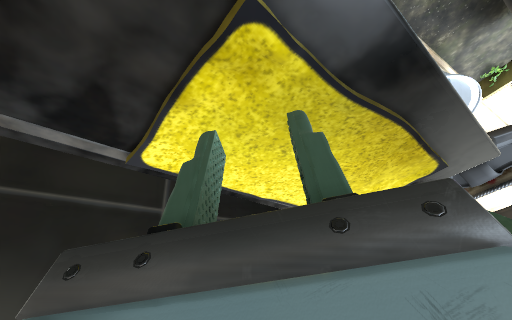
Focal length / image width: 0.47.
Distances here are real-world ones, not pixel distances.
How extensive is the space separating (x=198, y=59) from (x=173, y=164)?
11.3 centimetres

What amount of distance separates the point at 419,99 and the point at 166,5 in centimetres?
19.8

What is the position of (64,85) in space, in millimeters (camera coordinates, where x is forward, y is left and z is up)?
(160, 123, 48)

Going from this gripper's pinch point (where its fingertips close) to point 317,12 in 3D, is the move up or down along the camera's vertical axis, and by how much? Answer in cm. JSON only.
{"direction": "up", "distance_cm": 6.8}

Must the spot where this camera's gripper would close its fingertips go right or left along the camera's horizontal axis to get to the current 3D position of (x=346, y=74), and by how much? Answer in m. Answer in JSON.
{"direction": "right", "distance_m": 0.065}

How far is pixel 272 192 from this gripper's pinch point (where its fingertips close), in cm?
15.4

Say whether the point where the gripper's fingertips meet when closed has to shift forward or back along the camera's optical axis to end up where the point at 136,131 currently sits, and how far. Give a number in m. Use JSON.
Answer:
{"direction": "forward", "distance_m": 0.048}

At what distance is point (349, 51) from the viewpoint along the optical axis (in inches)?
6.40

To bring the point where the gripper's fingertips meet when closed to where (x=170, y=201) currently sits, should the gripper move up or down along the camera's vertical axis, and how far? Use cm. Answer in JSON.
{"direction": "down", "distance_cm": 3.2}

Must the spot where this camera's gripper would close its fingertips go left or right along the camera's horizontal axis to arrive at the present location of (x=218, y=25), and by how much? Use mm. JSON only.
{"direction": "left", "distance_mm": 20}

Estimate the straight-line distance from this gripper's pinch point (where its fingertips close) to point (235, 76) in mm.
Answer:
42

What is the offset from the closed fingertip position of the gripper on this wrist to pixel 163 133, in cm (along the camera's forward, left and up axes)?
(4.3, 7.1, 0.6)

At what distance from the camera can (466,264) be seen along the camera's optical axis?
4.4cm

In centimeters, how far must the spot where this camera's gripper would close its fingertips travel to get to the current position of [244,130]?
5.5

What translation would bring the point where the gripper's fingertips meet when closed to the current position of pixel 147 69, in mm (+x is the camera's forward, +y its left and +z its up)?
(5, 67, 42)

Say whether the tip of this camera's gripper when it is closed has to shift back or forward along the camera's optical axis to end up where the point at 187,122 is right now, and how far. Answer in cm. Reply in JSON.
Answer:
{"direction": "forward", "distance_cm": 3.9}

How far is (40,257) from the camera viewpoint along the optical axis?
231mm

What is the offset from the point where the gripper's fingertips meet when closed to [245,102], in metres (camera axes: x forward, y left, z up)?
(0.030, 0.007, 0.027)

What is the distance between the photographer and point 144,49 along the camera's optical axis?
147mm

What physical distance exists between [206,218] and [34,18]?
13.6cm
